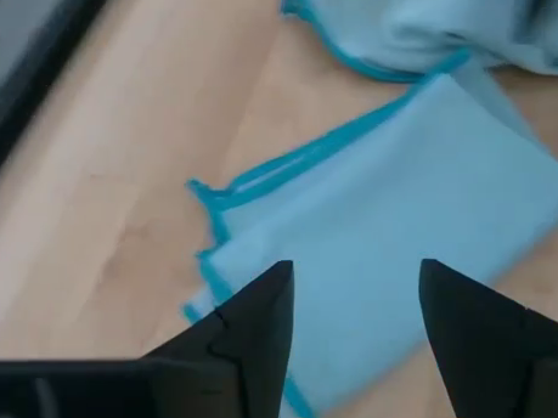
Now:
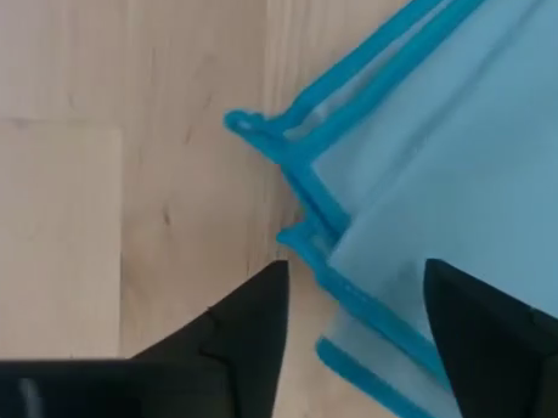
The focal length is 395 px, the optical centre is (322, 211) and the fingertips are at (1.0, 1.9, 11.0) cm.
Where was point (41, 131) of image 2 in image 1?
[101, 181]
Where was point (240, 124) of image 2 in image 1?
[195, 188]
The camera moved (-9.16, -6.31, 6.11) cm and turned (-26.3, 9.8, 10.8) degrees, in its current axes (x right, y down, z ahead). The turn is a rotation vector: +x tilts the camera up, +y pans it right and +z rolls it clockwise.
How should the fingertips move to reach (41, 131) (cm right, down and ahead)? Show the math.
In image 1: (101, 181)
Lens distortion: small
With the camera's turn undone = (101, 181) rotated by (26.3, -9.8, -10.8) degrees = (-62, 25)
Parallax in y = 25 - 131 = -106 px
Pixels from centre = 25 - 211 = -186 px
Depth = (focal length × move down - pixels from centre × move ahead) / parallax = (395 × (-6.31) - (-186) × 6.11) / (-106) = (-2492.45 - (-1136.46)) / (-106) = -1355.99 / (-106) = 12.8 cm
Right of the camera ≈ -9.3 cm
Down from the camera ≈ -2.6 cm
From the fingertips = (right, down, depth) - fingertips = (-9.3, -2.6, 12.8) - (1.0, 1.9, 11.0) = (-10.3, -4.5, 1.8) cm
Between the fingers? no
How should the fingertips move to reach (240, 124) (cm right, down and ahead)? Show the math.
In image 1: (195, 188)
Lens distortion: small
With the camera's turn undone = (195, 188) rotated by (26.3, -9.8, -10.8) degrees = (68, 16)
Parallax in x = 68 - 240 = -172 px
Pixels from centre = 68 - 322 = -254 px
Depth = (focal length × move right - pixels from centre × move ahead) / parallax = (395 × (-9.16) - (-254) × 6.11) / (-172) = (-3618.2 - (-1551.94)) / (-172) = -2066.26 / (-172) = 12.0 cm
Right of the camera = (x - centre x) × depth / focal length = (240 - 322) × 12.0 / 395 = -2.5 cm
Down from the camera = (y - centre y) × depth / focal length = (124 - 211) × 12.0 / 395 = -2.6 cm
From the fingertips = (right, down, depth) - fingertips = (-2.5, -2.6, 12.0) - (1.0, 1.9, 11.0) = (-3.5, -4.5, 1.0) cm
Between the fingers? no
